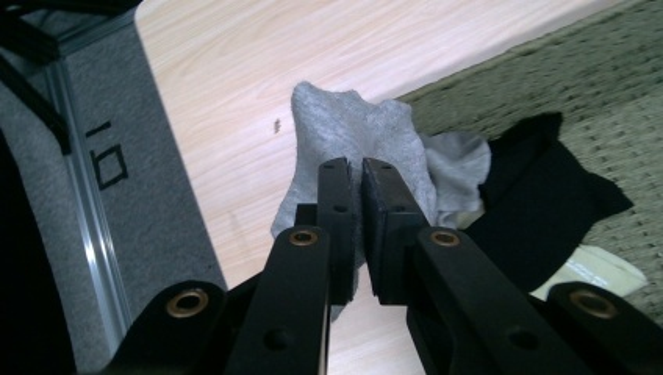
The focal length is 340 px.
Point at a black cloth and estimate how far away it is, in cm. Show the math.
Location: (546, 199)
Edges: (491, 148), (576, 244)
Size in the image = sqrt((576 - 491)^2 + (244 - 148)^2) = 128 px
Real size ≈ 10.7 cm
Depth = focal length * real size / size in the image = 340 * 10.7 / 128 = 28.4 cm
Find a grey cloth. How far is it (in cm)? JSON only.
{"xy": [457, 149], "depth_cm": 30.3}
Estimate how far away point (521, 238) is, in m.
0.279
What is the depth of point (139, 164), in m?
1.100
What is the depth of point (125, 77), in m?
1.151
